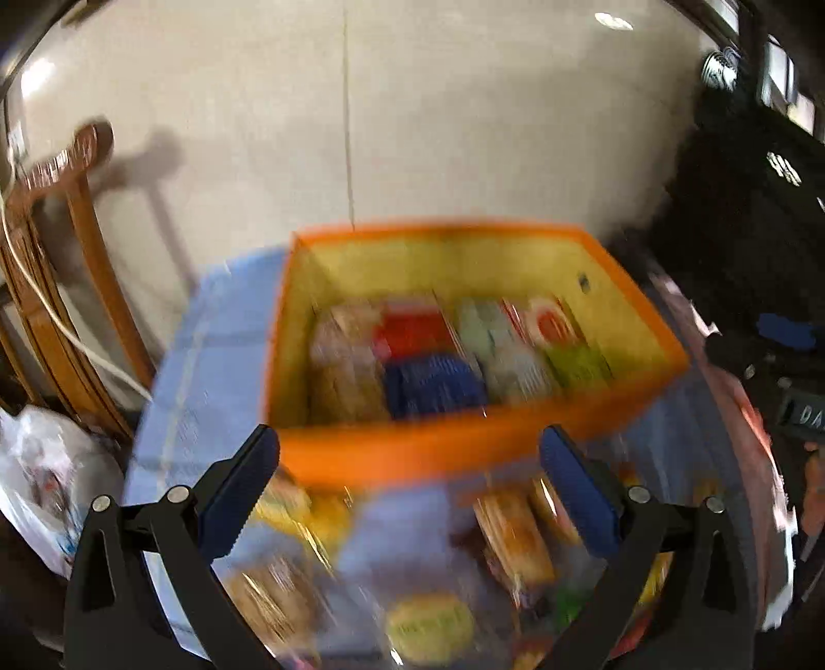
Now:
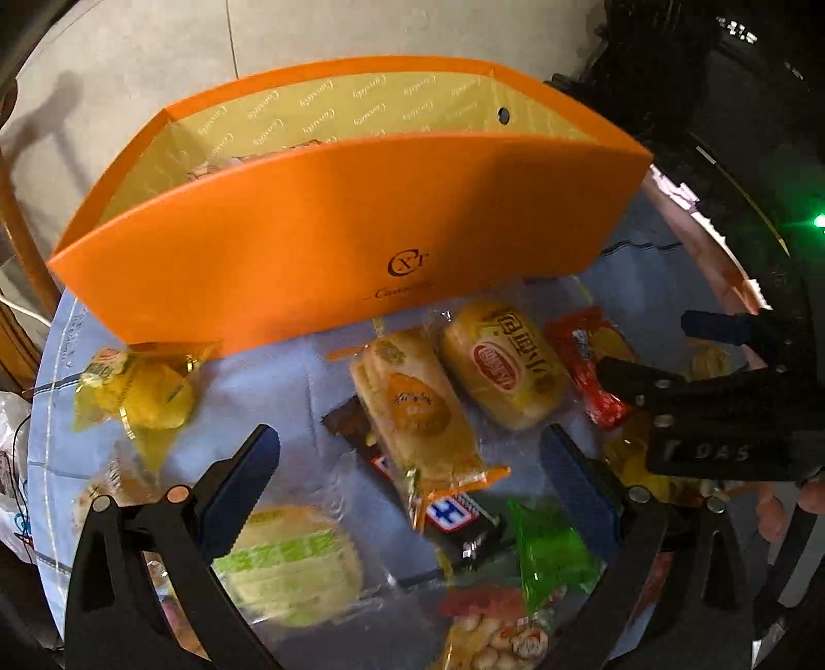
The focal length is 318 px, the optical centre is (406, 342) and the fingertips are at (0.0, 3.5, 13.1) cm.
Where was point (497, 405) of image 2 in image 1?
[564, 535]
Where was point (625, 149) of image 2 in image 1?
[678, 362]
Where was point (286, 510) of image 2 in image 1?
[426, 595]
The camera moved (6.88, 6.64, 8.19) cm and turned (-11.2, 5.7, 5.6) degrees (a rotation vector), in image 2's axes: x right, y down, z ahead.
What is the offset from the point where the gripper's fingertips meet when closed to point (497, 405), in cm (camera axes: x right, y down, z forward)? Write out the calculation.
Match in image 1: (564, 535)
Lens distortion: too large to triangulate
Depth ≈ 13.5 cm
Right of the camera ≈ 4.1 cm
Down from the camera ≈ 2.8 cm
From the fingertips = (right, down, depth) - fingertips = (4.1, 2.8, 13.5) - (0.0, 3.5, 13.1) = (4.1, -0.7, 0.4) cm
Is that point where the fingertips would close? maybe
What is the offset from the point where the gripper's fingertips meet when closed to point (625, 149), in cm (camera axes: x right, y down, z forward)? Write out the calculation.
Match in image 1: (678, 362)
Lens distortion: too large to triangulate
Depth ≈ 11.4 cm
Right of the camera ≈ 11.6 cm
Down from the camera ≈ -10.2 cm
From the fingertips = (right, down, depth) - fingertips = (11.6, -10.2, 11.4) - (0.0, 3.5, 13.1) = (11.6, -13.7, -1.7) cm
Is that point where the fingertips would close? no
